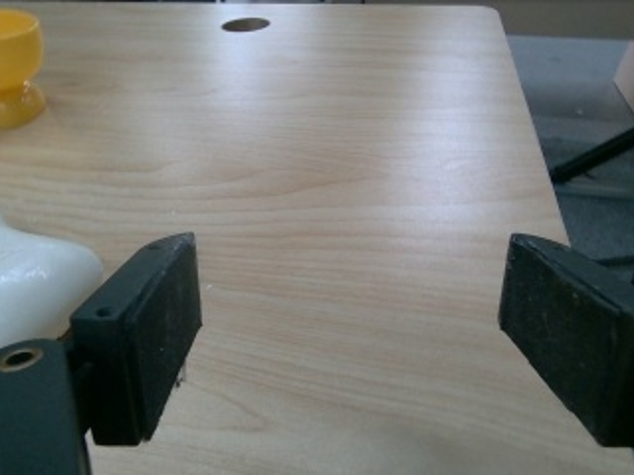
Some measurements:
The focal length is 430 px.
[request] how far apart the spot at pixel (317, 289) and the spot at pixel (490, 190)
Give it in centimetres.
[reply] Going straight from the spot at pixel (317, 289) to the spot at pixel (490, 190) covers 10.2 centimetres.
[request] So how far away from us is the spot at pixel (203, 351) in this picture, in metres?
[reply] In this image, the depth of the spot at pixel (203, 351) is roughly 0.146 metres.
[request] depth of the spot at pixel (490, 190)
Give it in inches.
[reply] The distance from the camera to the spot at pixel (490, 190) is 8.1 inches.
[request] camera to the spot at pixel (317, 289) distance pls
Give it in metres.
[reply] The estimated depth of the spot at pixel (317, 289) from the camera is 0.164 metres.
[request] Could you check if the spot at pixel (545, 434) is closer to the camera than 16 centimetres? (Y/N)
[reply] Y.
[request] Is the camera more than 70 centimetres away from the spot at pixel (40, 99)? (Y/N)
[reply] N.
